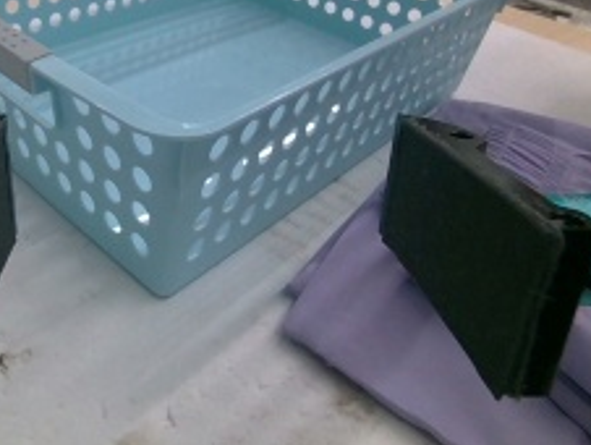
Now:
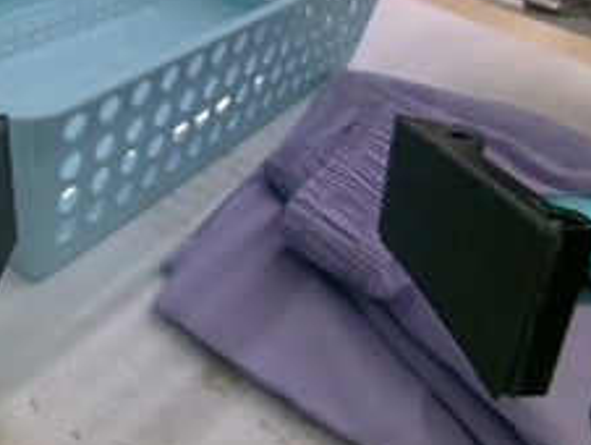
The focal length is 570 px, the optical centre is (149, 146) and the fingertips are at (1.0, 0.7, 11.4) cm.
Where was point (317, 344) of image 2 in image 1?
[454, 376]
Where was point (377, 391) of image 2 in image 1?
[525, 429]
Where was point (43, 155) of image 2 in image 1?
[190, 174]
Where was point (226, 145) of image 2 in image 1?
[338, 171]
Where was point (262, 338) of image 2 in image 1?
[396, 367]
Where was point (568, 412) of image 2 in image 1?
out of view
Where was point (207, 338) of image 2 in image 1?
[339, 364]
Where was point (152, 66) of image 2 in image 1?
[291, 91]
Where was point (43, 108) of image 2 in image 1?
[197, 128]
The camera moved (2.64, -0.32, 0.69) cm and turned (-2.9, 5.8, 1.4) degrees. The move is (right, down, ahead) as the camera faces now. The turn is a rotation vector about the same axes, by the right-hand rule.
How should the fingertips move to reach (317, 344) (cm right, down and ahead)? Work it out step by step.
In image 1: (454, 376)
Lens distortion: small
Without the rotation = (454, 376) rotated by (2.9, -5.8, -1.4) degrees = (383, 327)
Parallax in x = 383 - 317 = 66 px
Pixels from centre = 383 - 149 = 234 px
Depth = (focal length * move right - pixels from centre * move ahead) / parallax = (570 * 2.64 - 234 * 0.69) / 66 = (1504.8 - 161.46) / 66 = 1343.34 / 66 = 20.4 cm
Right of the camera = (x - centre x) * depth / focal length = (317 - 149) * 20.4 / 570 = 6.0 cm
Down from the camera = (y - centre y) * depth / focal length = (344 - 146) * 20.4 / 570 = 7.1 cm
From the fingertips = (right, down, depth) - fingertips = (6.0, 7.1, 20.4) - (1.0, 0.7, 11.4) = (5.0, 6.4, 9.0) cm
Is that point where the fingertips would close? no
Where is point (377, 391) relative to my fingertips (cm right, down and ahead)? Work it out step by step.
In image 1: (525, 429)
Lens distortion: small
Without the rotation = (525, 429) rotated by (2.9, -5.8, -1.4) degrees = (446, 371)
Parallax in x = 446 - 377 = 69 px
Pixels from centre = 446 - 149 = 297 px
Depth = (focal length * move right - pixels from centre * move ahead) / parallax = (570 * 2.64 - 297 * 0.69) / 69 = (1504.8 - 204.93) / 69 = 1299.87 / 69 = 18.8 cm
Right of the camera = (x - centre x) * depth / focal length = (377 - 149) * 18.8 / 570 = 7.5 cm
Down from the camera = (y - centre y) * depth / focal length = (391 - 146) * 18.8 / 570 = 8.1 cm
From the fingertips = (right, down, depth) - fingertips = (7.5, 8.1, 18.8) - (1.0, 0.7, 11.4) = (6.5, 7.4, 7.4) cm
Is that point where the fingertips would close? no
